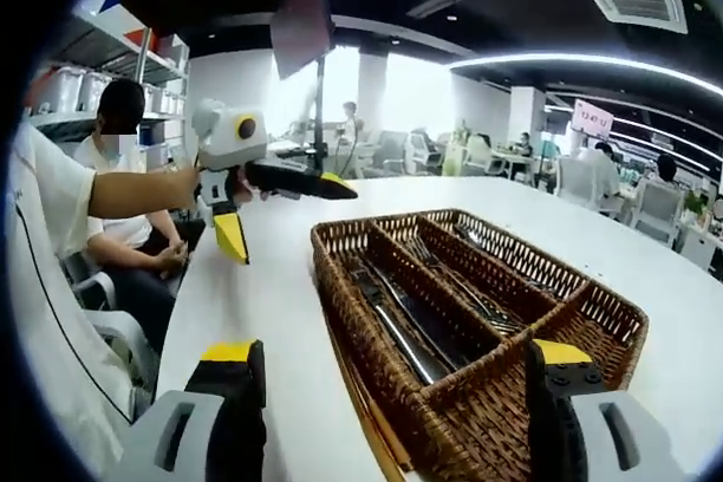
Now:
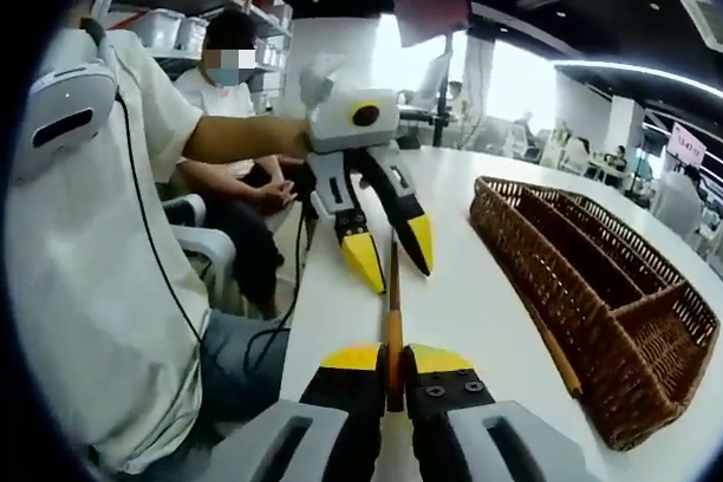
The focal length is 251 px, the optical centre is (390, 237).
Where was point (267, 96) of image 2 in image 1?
[168, 146]
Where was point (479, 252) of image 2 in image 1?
[313, 313]
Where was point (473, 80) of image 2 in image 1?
[367, 98]
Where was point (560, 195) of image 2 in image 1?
[421, 218]
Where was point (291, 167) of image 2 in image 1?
[186, 225]
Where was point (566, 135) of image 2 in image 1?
[466, 134]
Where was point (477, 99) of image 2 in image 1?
[372, 116]
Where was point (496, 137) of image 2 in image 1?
[394, 151]
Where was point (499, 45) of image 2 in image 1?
[392, 58]
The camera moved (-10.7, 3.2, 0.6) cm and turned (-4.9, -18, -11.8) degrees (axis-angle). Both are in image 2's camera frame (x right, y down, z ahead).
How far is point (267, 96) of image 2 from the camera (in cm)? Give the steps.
In image 1: (168, 146)
Lens distortion: too large to triangulate
Depth by eye ≈ 245.0 cm
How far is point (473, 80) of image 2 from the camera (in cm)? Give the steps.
In image 1: (367, 98)
Lens distortion: too large to triangulate
Depth by eye ≈ 352.9 cm
